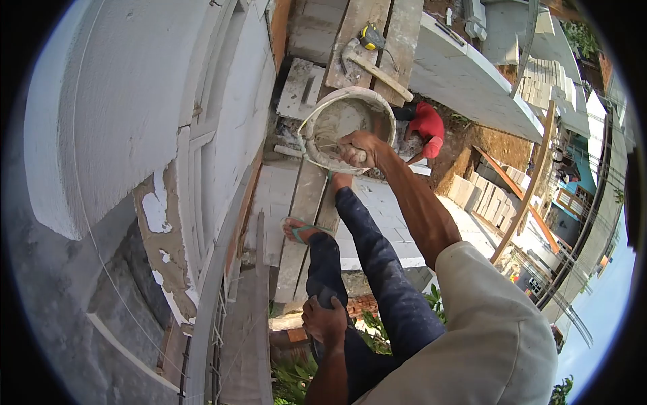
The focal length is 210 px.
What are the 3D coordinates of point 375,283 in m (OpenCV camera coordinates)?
(0.154, 0.247, 0.580)

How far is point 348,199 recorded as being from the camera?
0.777 meters

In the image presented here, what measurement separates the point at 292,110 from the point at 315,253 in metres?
1.404

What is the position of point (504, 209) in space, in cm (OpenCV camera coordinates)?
(265.7, 11.9, 220.2)

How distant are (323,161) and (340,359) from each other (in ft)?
1.796

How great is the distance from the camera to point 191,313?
368 millimetres

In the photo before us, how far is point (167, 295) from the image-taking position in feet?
1.139

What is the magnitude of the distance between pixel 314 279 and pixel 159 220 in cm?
53.9

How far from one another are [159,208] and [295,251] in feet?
2.605

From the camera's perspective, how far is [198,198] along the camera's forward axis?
1.182 ft

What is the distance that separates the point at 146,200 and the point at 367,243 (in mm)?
613

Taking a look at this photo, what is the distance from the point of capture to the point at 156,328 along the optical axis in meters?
1.058

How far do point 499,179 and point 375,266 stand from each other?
10.663 feet

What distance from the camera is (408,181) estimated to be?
1.228ft

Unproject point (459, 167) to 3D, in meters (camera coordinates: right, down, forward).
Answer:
(2.261, -0.569, 2.915)

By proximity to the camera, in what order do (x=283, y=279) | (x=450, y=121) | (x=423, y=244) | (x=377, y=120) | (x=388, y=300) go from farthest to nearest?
(x=450, y=121), (x=283, y=279), (x=377, y=120), (x=388, y=300), (x=423, y=244)

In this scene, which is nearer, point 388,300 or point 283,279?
point 388,300

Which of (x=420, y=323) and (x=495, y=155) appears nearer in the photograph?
(x=420, y=323)

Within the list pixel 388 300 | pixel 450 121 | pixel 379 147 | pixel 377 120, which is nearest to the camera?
pixel 379 147

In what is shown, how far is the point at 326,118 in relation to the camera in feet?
2.202

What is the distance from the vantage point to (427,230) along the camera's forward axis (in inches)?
12.69

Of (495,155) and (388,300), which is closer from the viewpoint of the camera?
(388,300)

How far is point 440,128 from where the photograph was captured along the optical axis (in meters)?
1.989
